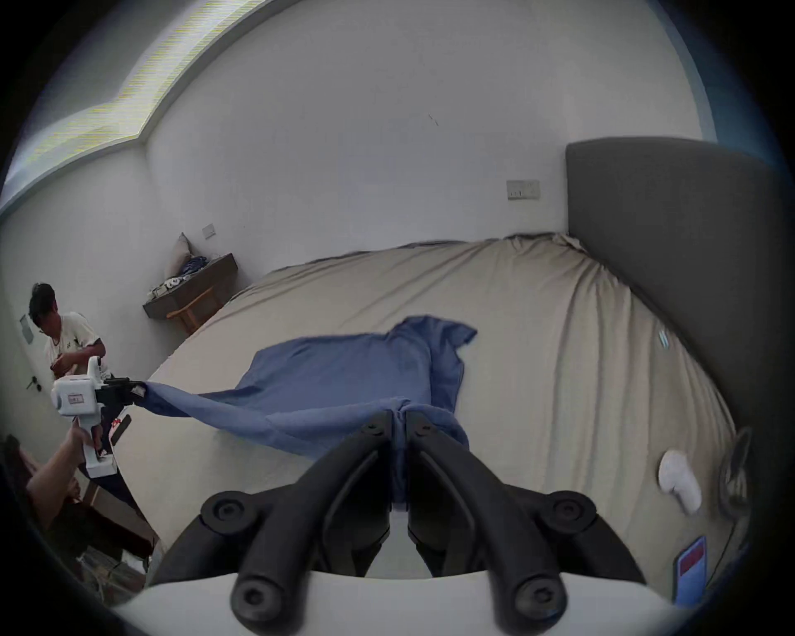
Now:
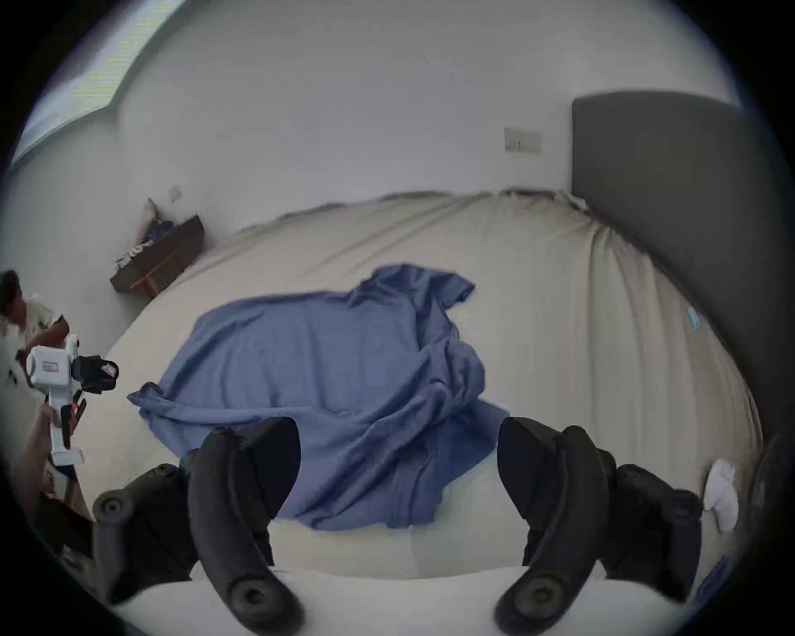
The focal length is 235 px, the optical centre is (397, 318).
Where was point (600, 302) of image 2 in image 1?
[573, 338]
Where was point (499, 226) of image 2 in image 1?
[500, 276]
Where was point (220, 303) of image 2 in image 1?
[273, 341]
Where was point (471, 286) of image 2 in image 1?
[474, 332]
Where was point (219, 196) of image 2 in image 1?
[252, 239]
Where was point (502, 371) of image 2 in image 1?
[493, 391]
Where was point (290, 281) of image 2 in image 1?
[336, 326]
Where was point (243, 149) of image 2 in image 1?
[275, 198]
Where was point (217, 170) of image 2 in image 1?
[250, 214]
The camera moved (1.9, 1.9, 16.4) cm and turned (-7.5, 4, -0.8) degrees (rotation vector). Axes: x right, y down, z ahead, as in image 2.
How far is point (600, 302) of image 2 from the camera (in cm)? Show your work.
Same point in image 1: (573, 338)
Lens distortion: too large to triangulate
Estimated depth ≈ 31.2 cm
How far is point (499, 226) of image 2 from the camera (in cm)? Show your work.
Same point in image 1: (500, 276)
Lens distortion: too large to triangulate
Estimated depth ≈ 59.9 cm
